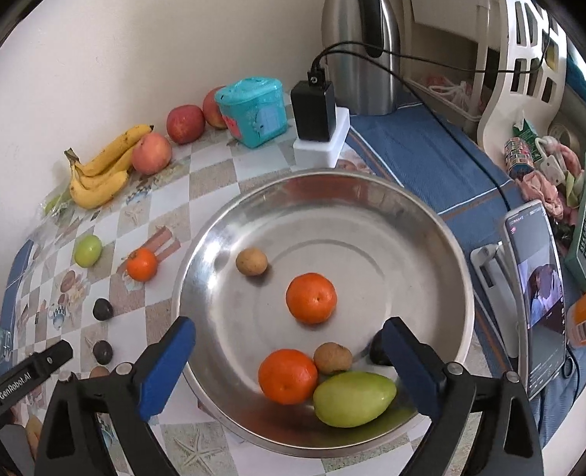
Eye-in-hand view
Q1. Say the depth of the spot at pixel (212, 432). Reply in plain English.
A1. From the viewpoint of this photo, the spot at pixel (212, 432) is 133 mm away.

Q2. which of the round steel bowl located at (458, 258) and the spot at pixel (400, 336) does the camera see from farther away
Reply in plain English.
A2. From the camera's viewpoint, the farther of the round steel bowl located at (458, 258) and the spot at pixel (400, 336) is the round steel bowl located at (458, 258).

Q3. So how far away from us is the spot at pixel (361, 351) in this picture? Reply in plain English.
A3. The depth at the spot at pixel (361, 351) is 158 mm.

